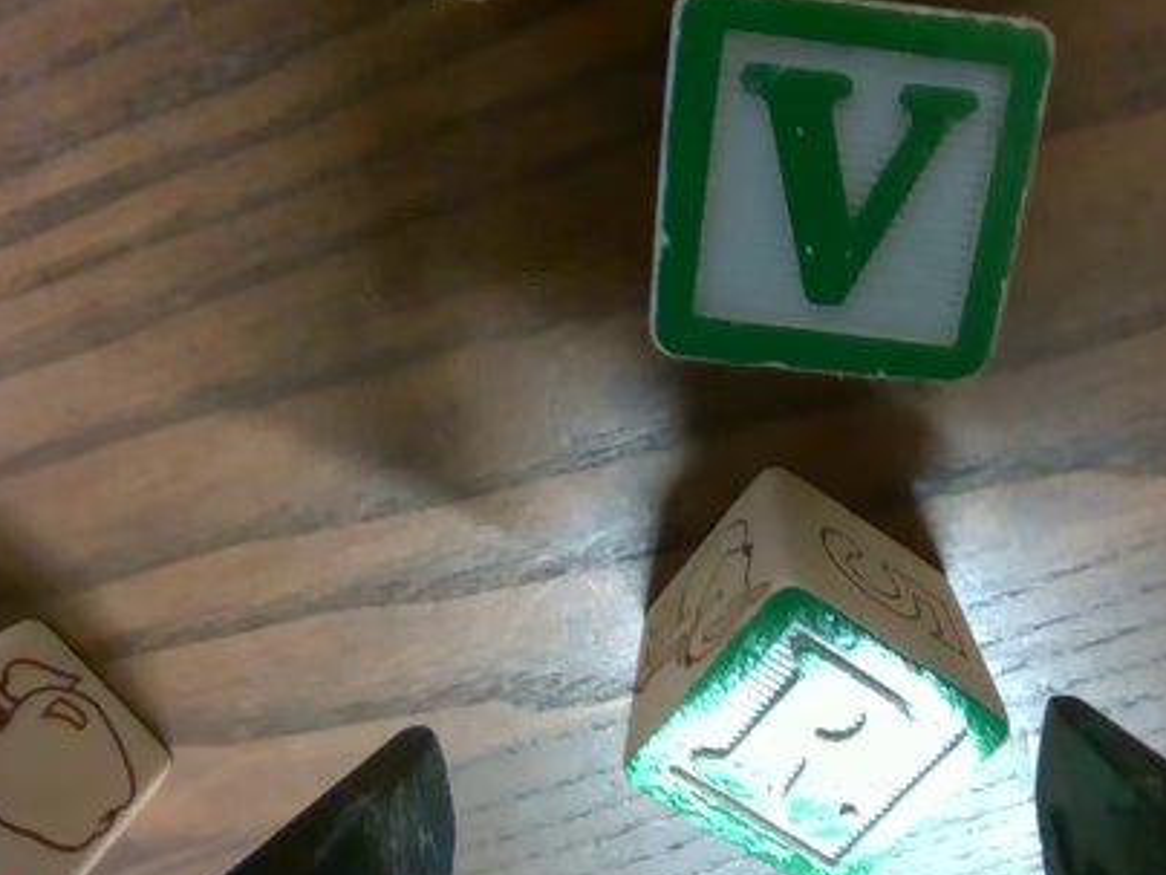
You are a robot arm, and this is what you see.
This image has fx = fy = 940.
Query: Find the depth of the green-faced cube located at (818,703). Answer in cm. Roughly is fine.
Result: Close to 9 cm.
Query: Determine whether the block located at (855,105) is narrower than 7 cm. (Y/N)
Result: Y
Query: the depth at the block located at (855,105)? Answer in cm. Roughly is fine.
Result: Roughly 7 cm from the viewpoint.
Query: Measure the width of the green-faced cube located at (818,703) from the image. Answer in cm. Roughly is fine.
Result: It measures about 4 cm.
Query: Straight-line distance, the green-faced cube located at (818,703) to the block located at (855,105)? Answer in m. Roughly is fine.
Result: The distance is about 0.06 m.
